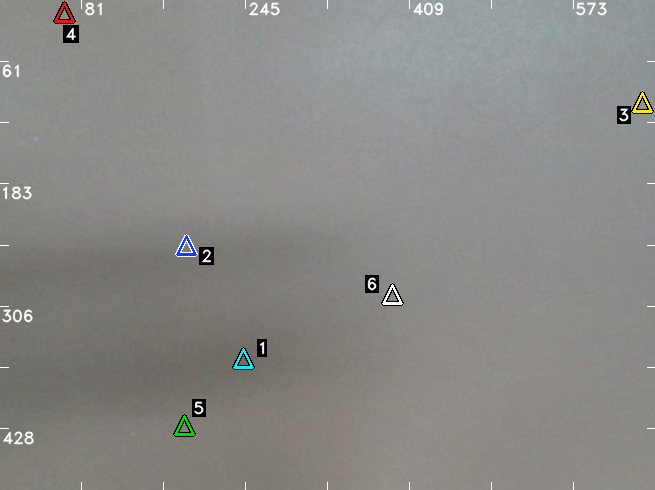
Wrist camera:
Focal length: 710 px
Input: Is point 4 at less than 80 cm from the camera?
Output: yes
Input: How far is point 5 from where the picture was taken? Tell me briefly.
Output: 67.6 cm from the camera.
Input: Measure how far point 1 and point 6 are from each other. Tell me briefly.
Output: roughly 15.3 cm
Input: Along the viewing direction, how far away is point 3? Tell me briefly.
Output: 61.0 cm from the camera.
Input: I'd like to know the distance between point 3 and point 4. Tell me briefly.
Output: Around 50.2 cm, point to point.
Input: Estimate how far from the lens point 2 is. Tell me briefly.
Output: I'd say 64.4 cm.
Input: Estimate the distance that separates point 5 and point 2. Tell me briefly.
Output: Somewhere around 17.8 cm.
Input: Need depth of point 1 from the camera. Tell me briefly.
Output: Somewhere near 66.2 cm.
